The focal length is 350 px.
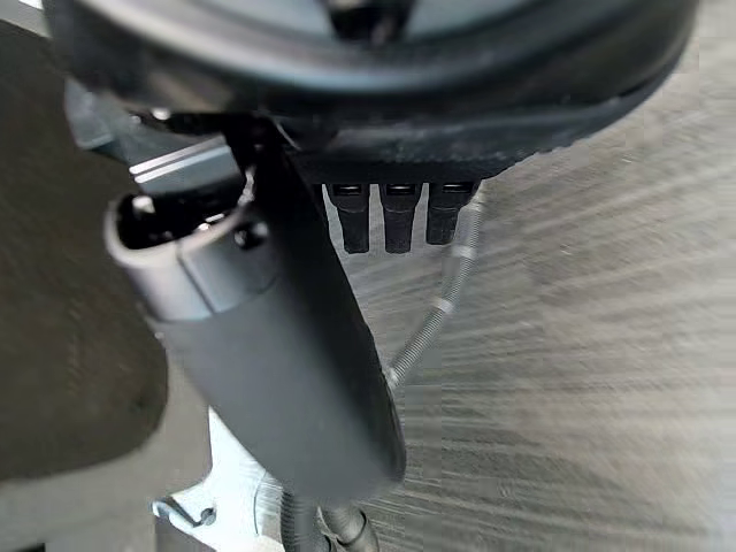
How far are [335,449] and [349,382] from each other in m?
0.016

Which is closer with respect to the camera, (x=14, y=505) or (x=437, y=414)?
(x=14, y=505)

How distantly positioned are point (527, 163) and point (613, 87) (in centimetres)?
71.8

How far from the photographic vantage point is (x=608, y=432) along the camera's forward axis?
570 millimetres

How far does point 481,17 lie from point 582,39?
0.013m

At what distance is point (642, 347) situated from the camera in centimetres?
54.6

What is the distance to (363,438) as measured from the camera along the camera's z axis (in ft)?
0.246

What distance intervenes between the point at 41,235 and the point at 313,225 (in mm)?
173

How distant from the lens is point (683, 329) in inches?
20.16

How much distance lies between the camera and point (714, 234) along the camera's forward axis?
492mm

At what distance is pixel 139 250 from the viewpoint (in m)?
0.050

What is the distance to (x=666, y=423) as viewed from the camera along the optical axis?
521 millimetres

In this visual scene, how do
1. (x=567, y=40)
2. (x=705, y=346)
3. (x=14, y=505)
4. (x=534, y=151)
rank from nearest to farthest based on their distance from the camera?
(x=567, y=40) < (x=534, y=151) < (x=14, y=505) < (x=705, y=346)

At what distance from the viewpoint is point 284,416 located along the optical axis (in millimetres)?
64

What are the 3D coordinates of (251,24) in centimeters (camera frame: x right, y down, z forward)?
(-1.4, -3.0, 4.0)

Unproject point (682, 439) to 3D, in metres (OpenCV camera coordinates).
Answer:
(0.464, 0.238, 0.507)

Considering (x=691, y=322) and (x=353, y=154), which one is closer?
(x=353, y=154)

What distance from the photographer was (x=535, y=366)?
652 mm

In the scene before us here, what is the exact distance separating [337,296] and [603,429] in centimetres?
69.0

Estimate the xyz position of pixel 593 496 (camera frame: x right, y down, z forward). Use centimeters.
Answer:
(37.7, 36.6, 58.1)

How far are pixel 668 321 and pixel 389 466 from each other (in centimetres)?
62.9

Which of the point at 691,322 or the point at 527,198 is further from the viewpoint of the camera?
the point at 527,198

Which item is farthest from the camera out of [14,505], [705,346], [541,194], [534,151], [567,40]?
[541,194]
